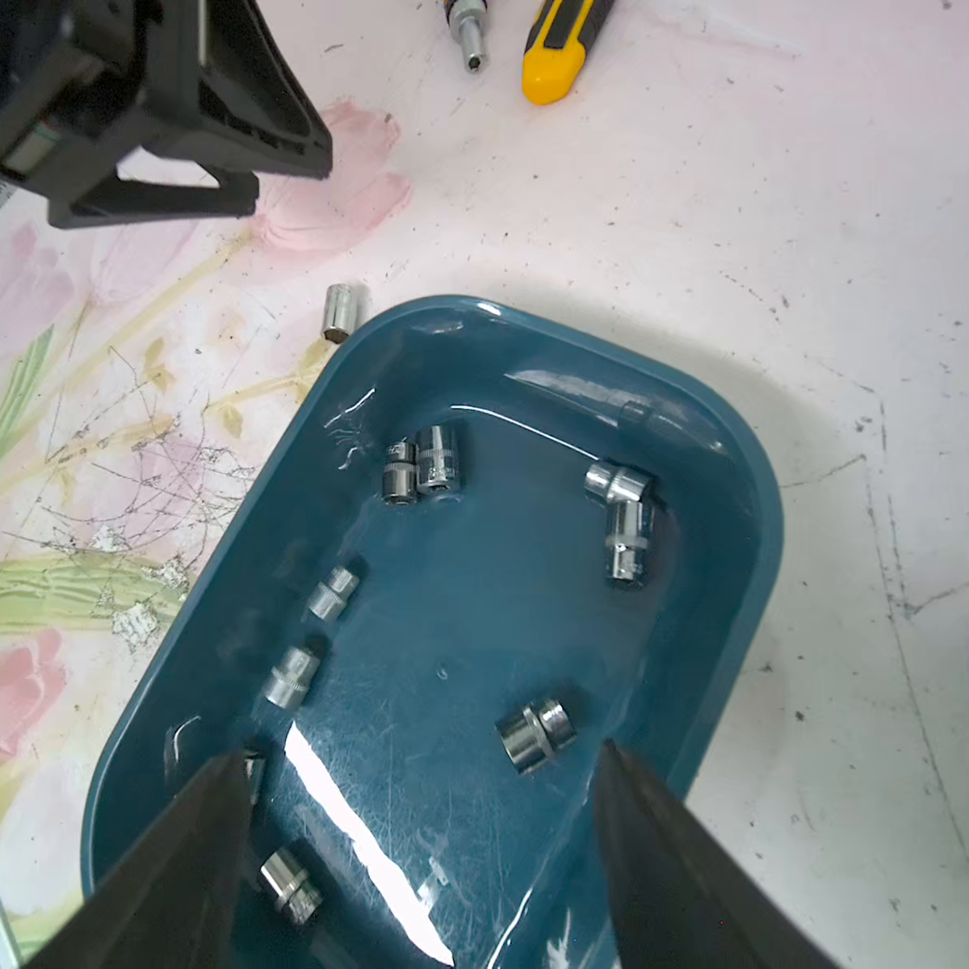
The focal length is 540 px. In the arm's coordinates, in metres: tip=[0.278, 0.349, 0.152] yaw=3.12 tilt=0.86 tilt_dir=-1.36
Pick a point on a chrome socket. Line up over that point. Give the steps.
Chrome socket: pixel (538, 731)
Where the gripper would land: (502, 738)
Offset right in the image ≈ 0.014 m
Offset up in the image ≈ 0.003 m
Image right, in the arm's axes = (cos(yaw), sin(yaw)) = (cos(3.12), sin(3.12)) = (-1.000, 0.022)
Image up, in the arm's axes = (-sin(yaw), cos(yaw)) = (-0.022, -1.000)
Move = offset right × image right + offset up × image up = 0.014 × (-1.000, 0.022) + 0.003 × (-0.022, -1.000) = (-0.014, -0.003) m
Goal = tip + move = (0.278, 0.349) + (-0.014, -0.003) = (0.264, 0.346) m
Length of the move = √((-0.014)² + (-0.003)²) = 0.014 m
Lined up already (within 0.02 m)? 0.014 < 0.02, so yes
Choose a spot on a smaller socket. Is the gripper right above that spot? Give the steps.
Smaller socket: pixel (285, 876)
Where the gripper would land: (502, 738)
Offset right in the image ≈ -0.087 m
Offset up in the image ≈ -0.048 m
Image right, in the arm's axes = (cos(yaw), sin(yaw)) = (cos(3.12), sin(3.12)) = (-1.000, 0.022)
Image up, in the arm's axes = (-sin(yaw), cos(yaw)) = (-0.022, -1.000)
Move = offset right × image right + offset up × image up = -0.087 × (-1.000, 0.022) + (-0.048) × (-0.022, -1.000) = (0.088, 0.046) m
Goal = tip + move = (0.278, 0.349) + (0.088, 0.046) = (0.366, 0.395) m
Length of the move = √(0.088² + 0.046²) = 0.099 m
Lined up (within 0.02 m)? 0.099 ≥ 0.02, so no
